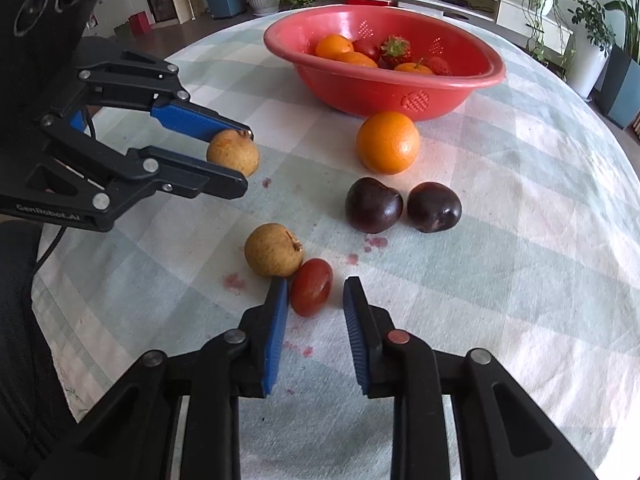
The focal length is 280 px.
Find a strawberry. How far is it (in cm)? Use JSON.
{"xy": [394, 50], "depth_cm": 22.5}
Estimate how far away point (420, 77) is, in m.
0.126
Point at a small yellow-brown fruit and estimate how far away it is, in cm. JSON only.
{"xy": [274, 253], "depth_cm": 12.2}
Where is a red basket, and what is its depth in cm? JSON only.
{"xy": [357, 90], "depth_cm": 15.6}
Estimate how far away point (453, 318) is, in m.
0.117
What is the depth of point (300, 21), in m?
0.213
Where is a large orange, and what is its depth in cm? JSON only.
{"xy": [386, 141], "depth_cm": 14.6}
